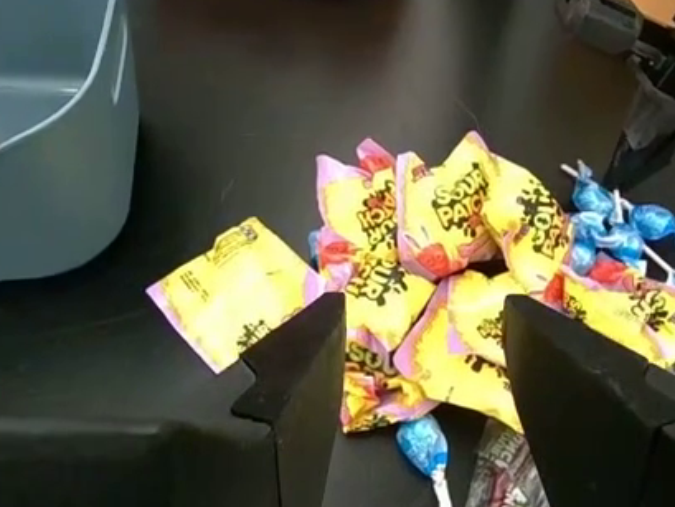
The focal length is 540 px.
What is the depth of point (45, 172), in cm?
22.7
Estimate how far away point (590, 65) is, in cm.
43.2
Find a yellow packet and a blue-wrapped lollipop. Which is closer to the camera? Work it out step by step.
Yellow packet: at (236, 291), depth ≈ 27.8 cm
Blue-wrapped lollipop: at (652, 217), depth ≈ 32.0 cm
Compare the depths: 27.8 < 32.0
Closer: yellow packet
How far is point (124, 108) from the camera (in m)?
0.286
